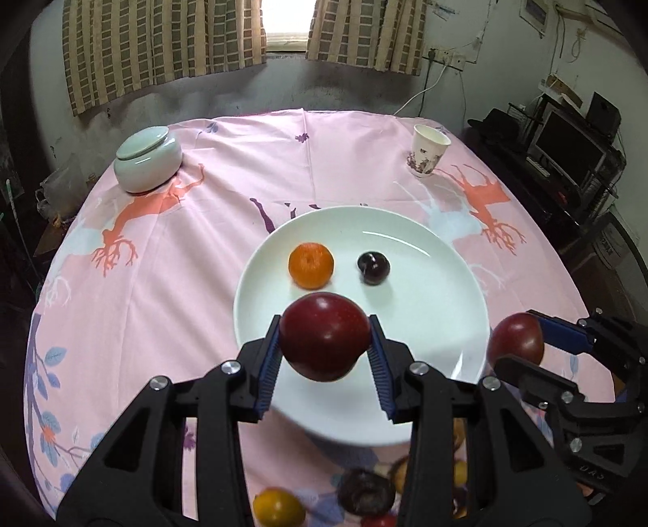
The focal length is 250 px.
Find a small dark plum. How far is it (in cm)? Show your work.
Position in the image: (373, 268)
Endpoints: (369, 251), (380, 283)
Size in pixels = √((380 - 369)² + (283 - 251)²) = 34 px
Real size ≈ 3.6 cm
Depth = focal length × real size / size in pixels = 250 × 3.6 / 34 = 26.5 cm
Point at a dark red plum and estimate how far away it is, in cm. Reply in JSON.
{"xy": [325, 336], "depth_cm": 9.3}
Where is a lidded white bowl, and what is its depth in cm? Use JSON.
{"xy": [148, 163], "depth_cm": 31.3}
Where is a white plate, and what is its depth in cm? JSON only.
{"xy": [438, 307], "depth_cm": 25.3}
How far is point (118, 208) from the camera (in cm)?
31.8
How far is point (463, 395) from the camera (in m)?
0.066
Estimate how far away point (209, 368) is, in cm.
20.0
